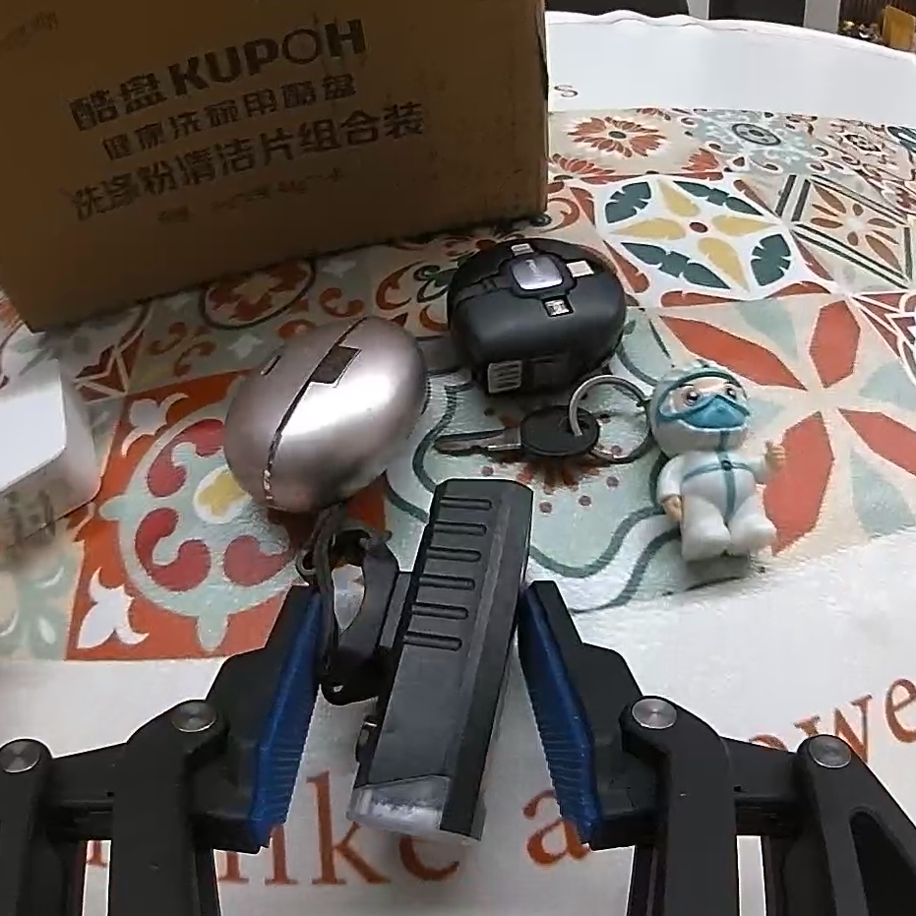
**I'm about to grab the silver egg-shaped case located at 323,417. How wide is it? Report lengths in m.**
0.055 meters

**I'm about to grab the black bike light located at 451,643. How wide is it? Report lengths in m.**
0.019 meters

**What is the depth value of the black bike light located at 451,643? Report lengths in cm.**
9.7 centimeters

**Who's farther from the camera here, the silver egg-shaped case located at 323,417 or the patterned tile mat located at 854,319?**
the patterned tile mat

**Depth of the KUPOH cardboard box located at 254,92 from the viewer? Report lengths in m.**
0.169 meters

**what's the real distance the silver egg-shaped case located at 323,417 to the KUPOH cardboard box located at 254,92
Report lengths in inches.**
4.6 inches

